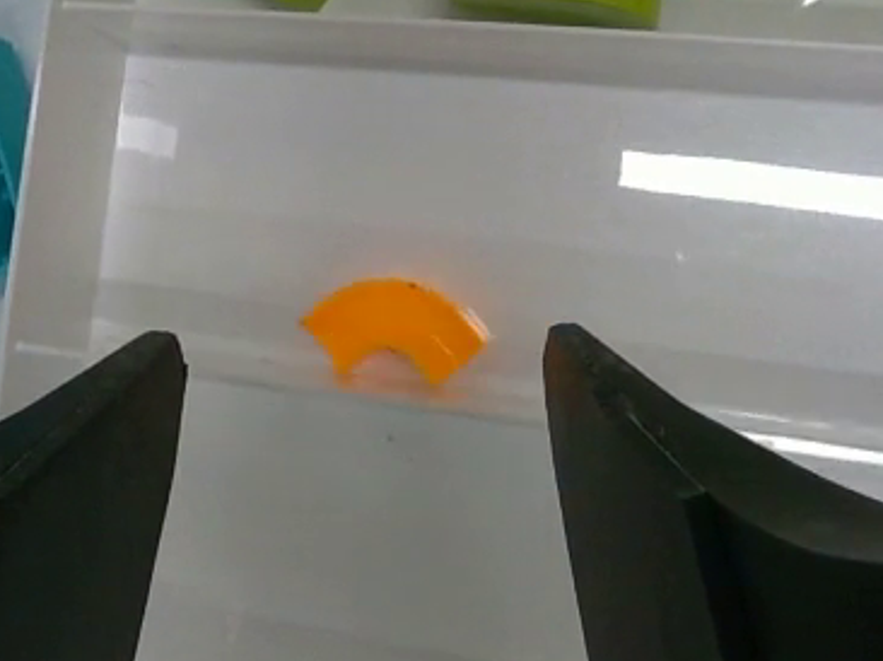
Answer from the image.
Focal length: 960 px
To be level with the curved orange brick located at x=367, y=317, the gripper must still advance 0.05 meters.
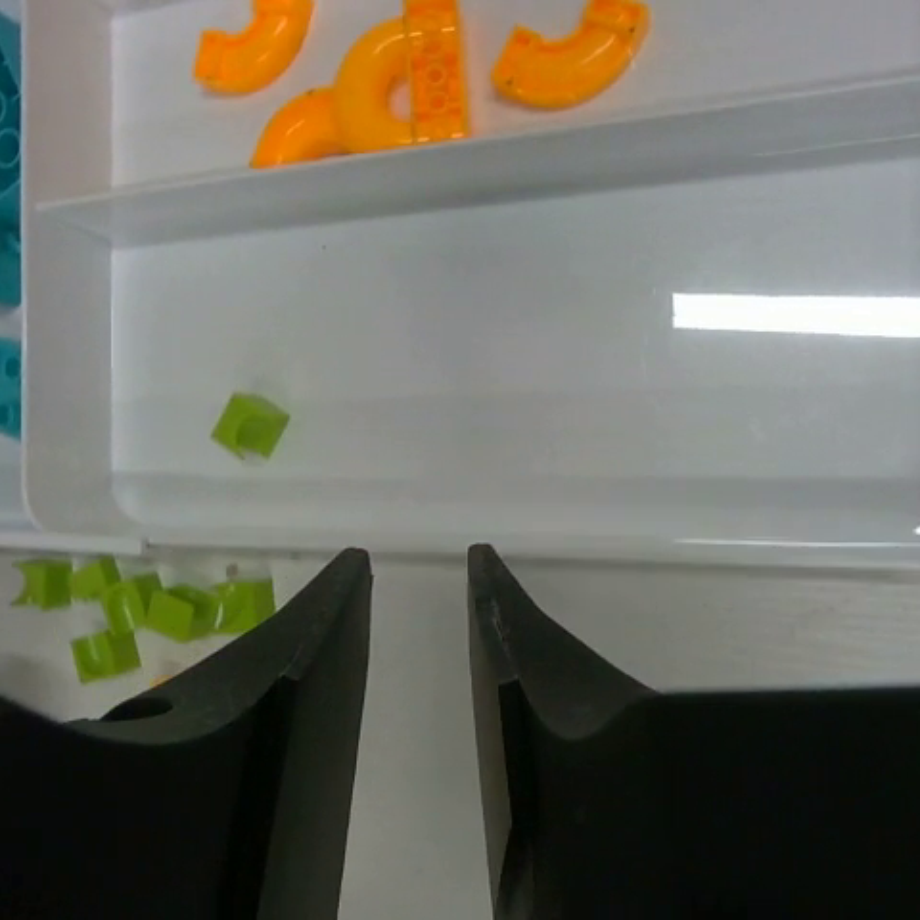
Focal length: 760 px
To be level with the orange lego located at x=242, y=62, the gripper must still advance 0.17 meters.
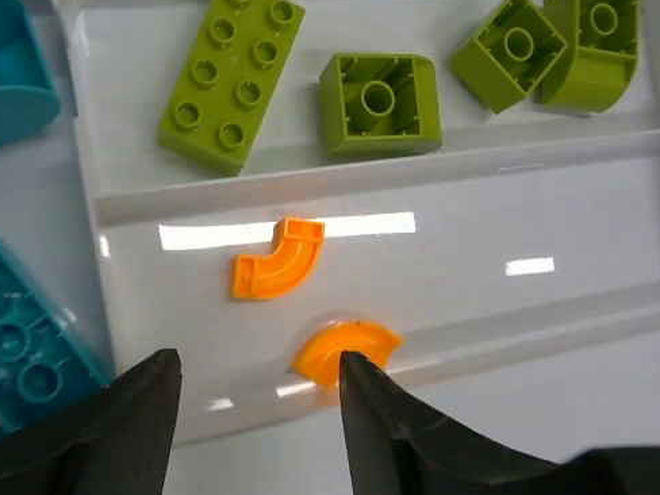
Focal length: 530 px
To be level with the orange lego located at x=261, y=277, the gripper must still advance 0.05 meters.
